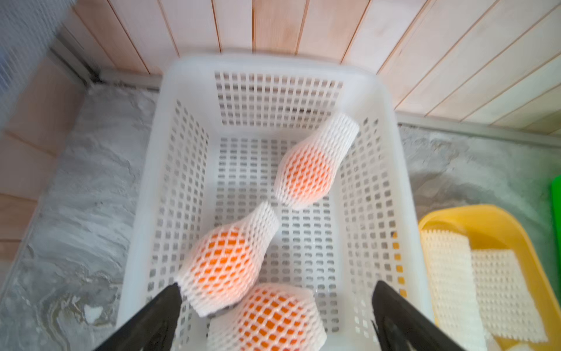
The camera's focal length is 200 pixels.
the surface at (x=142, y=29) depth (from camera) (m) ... 0.276
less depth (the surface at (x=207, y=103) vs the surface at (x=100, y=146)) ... surface at (x=207, y=103)
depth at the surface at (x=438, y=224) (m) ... 0.272
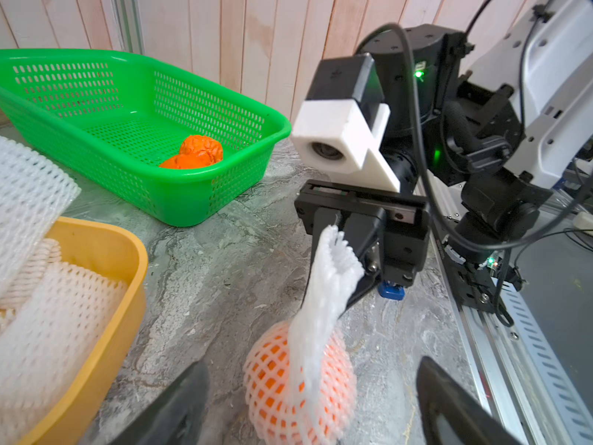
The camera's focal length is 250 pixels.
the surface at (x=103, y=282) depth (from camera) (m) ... 0.225
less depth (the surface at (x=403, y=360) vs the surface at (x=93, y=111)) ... surface at (x=403, y=360)
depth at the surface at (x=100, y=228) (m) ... 0.216
